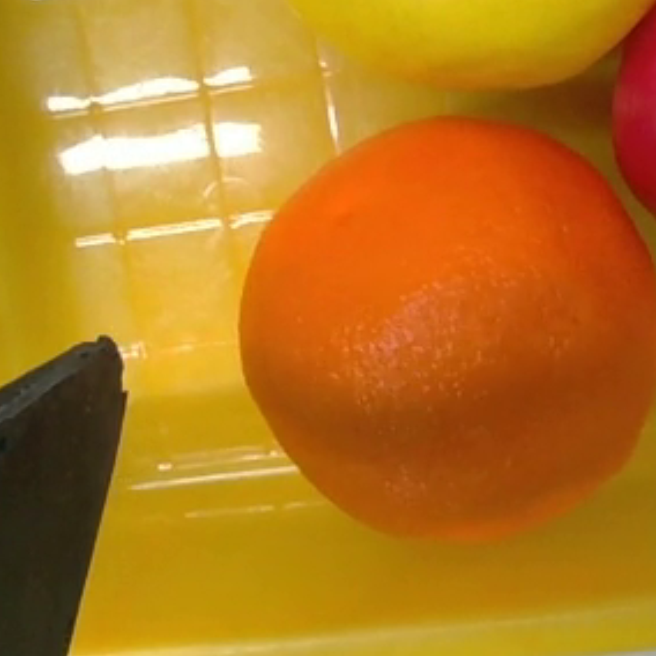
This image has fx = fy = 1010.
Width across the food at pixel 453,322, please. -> 70mm wide.
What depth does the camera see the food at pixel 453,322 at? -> Somewhere near 155mm.
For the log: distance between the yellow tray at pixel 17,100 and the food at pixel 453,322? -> Looks like 125mm.
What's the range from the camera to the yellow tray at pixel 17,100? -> I'd say 224mm.
